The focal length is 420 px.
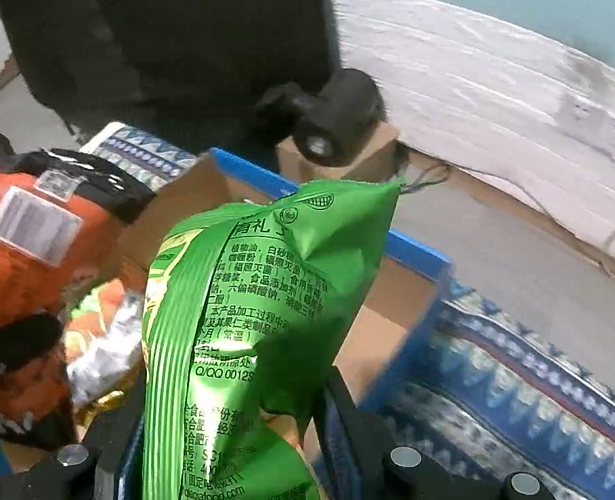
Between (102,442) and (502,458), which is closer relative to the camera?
(102,442)

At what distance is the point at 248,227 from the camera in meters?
0.090

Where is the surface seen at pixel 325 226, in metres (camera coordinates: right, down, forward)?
(0.004, -0.005, 0.094)

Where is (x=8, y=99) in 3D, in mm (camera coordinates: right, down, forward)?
(-1494, -814, 1649)

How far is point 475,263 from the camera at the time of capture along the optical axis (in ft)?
2.691

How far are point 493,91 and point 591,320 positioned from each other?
0.490 m

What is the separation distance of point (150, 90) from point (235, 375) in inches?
24.88

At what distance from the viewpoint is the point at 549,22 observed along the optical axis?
21.19 inches

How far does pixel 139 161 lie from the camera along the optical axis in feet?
1.635

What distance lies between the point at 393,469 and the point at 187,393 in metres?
0.042

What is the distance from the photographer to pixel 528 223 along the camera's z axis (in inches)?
33.53

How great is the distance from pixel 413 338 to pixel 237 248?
6.89 inches

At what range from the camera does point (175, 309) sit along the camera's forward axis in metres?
0.080

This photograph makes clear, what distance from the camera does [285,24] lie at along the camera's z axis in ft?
2.384

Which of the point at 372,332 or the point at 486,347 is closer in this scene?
the point at 486,347

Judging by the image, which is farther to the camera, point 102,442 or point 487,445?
point 487,445

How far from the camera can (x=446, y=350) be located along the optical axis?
12.37 inches

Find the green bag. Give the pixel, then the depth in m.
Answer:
(249, 377), 0.074 m

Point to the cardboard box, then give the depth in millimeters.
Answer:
(418, 269), 269 millimeters
